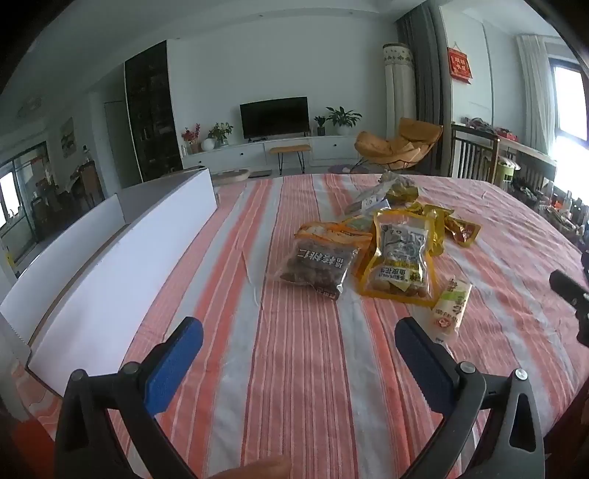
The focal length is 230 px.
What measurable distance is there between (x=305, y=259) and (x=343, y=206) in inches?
8.28

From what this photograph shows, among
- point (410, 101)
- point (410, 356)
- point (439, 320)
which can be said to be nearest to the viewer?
point (410, 356)

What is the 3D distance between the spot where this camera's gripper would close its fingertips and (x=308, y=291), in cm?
12.3

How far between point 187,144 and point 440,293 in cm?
330.3

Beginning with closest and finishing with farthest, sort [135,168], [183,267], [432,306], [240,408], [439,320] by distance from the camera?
[240,408] → [439,320] → [432,306] → [183,267] → [135,168]

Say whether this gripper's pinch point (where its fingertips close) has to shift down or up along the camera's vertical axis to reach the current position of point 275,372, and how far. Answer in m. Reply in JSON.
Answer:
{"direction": "down", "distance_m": 0.065}

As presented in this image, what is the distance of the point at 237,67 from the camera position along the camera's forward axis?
2125mm

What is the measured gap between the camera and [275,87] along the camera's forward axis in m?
2.330

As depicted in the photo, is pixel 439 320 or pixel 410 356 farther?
pixel 439 320

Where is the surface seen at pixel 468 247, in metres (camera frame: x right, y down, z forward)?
(0.277, -0.010, 0.291)

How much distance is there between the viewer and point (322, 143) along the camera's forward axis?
2.555 metres

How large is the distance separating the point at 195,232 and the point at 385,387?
0.375 m

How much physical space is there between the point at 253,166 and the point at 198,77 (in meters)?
1.557

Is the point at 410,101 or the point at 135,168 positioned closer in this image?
the point at 410,101

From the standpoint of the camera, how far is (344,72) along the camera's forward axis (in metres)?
2.214

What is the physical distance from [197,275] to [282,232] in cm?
15.0

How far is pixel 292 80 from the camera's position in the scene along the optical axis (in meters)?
2.282

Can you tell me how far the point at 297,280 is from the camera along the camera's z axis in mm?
250

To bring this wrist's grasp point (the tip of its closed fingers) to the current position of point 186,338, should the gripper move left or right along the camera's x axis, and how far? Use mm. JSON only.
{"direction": "left", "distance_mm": 50}

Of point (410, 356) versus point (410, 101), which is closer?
point (410, 356)

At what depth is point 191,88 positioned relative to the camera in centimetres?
219.2

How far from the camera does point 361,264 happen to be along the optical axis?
0.873 ft

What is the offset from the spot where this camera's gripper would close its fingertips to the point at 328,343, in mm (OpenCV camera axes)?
(29, 47, 63)

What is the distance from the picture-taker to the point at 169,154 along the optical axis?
2.587 meters

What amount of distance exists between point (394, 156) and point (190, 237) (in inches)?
71.82

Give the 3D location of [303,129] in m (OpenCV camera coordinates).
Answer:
(0.086, -1.607, 2.629)

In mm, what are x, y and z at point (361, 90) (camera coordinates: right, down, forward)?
(844, -2145, 2340)
